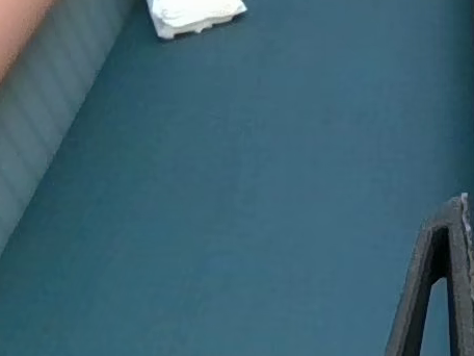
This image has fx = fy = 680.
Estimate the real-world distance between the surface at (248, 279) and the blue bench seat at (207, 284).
Between the surface at (248, 279) and the blue bench seat at (207, 284), the distance is 38mm.
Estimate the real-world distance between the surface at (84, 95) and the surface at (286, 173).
Between the surface at (84, 95) and the surface at (286, 173), the distance is 302mm.
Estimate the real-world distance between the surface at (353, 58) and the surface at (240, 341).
Between the surface at (353, 58) and the surface at (240, 341), the distance is 410mm.
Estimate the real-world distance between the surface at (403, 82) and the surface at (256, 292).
Between the surface at (403, 82) and the surface at (256, 292), the distance is 326mm.
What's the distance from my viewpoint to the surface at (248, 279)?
The camera's distance to the surface at (248, 279) comes out to 633mm.
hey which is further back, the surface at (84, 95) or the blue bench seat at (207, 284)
Seen from the camera, of the surface at (84, 95) and the blue bench seat at (207, 284) the further one is the surface at (84, 95).
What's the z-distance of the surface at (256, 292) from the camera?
The camera's distance to the surface at (256, 292) comes out to 618mm.
